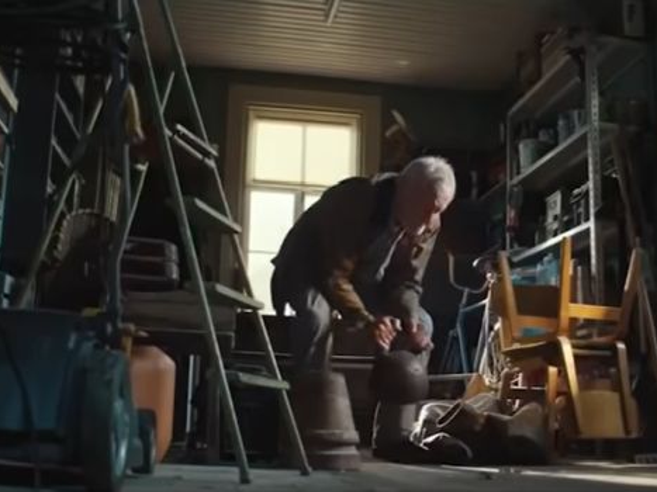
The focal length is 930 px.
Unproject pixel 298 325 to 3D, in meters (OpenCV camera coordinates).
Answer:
(-0.10, 0.26, 3.01)

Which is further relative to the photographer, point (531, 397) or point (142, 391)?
point (531, 397)

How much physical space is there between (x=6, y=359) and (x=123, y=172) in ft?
1.29

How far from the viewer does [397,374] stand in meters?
3.12

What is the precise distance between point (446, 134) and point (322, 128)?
34.6 inches

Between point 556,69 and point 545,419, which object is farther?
point 556,69

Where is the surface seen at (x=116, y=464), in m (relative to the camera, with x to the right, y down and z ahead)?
(-0.34, 0.35, 1.51)

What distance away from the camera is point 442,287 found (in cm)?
621

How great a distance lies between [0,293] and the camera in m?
3.28

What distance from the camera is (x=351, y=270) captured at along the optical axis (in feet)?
10.2

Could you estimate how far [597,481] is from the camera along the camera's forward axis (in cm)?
235

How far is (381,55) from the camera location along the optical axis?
19.9 ft

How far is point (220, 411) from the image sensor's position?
10.1 ft

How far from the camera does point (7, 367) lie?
5.16 feet

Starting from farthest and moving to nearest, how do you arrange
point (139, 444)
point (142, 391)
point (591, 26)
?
point (591, 26) → point (142, 391) → point (139, 444)

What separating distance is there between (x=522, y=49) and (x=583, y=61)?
51.7 inches

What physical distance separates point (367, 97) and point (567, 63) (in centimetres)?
184

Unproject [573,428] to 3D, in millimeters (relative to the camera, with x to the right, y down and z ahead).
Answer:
(984, 732, 3706)

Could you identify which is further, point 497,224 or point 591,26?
point 497,224

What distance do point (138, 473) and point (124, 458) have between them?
484 mm

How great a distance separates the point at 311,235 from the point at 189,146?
674mm

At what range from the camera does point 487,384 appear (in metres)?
4.67

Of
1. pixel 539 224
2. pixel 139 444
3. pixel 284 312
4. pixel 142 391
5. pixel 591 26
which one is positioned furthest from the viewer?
pixel 539 224
